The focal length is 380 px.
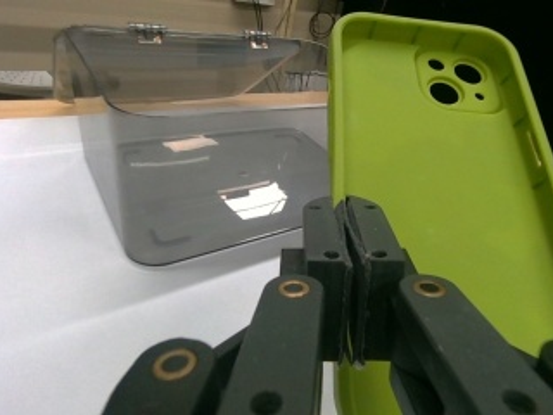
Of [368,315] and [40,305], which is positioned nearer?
[368,315]

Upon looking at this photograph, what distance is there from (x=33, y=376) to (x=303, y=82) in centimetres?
34.0

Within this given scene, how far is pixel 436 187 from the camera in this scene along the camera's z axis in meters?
0.122

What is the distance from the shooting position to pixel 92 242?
0.242 m

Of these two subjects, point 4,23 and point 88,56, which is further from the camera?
point 4,23

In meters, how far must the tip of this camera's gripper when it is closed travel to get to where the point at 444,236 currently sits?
0.035

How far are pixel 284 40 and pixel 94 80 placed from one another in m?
0.226

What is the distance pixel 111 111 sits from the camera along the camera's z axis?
0.580ft

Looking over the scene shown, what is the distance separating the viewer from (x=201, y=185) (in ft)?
0.703

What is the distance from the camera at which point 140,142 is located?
0.184 metres

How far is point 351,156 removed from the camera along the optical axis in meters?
0.128

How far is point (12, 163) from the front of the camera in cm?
29.8

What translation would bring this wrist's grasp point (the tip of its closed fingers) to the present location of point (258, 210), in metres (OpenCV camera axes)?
(-0.029, -0.006, 0.137)

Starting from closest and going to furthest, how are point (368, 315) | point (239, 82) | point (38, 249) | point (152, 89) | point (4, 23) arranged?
point (368, 315) < point (38, 249) < point (152, 89) < point (239, 82) < point (4, 23)

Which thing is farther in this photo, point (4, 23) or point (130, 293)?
point (4, 23)

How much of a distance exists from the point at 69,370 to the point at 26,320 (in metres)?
0.039

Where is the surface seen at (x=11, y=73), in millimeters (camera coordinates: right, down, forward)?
(-802, -406, 1185)

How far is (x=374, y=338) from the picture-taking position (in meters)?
0.071

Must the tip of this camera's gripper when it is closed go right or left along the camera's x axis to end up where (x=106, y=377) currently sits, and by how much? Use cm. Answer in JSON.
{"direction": "left", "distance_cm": 9.4}

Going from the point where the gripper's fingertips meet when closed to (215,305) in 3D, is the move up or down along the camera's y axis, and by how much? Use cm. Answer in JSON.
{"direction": "down", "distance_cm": 4.8}

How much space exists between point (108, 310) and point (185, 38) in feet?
0.768

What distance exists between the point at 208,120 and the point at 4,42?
127.6cm

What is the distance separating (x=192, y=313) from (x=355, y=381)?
0.137m

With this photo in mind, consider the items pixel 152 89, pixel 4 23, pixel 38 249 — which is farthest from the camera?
pixel 4 23

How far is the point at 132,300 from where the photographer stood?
211mm

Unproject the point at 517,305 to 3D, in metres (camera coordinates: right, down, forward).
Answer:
(0.070, 0.029, 0.104)

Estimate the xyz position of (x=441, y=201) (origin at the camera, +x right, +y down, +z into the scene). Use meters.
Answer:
(0.054, -0.002, 0.119)
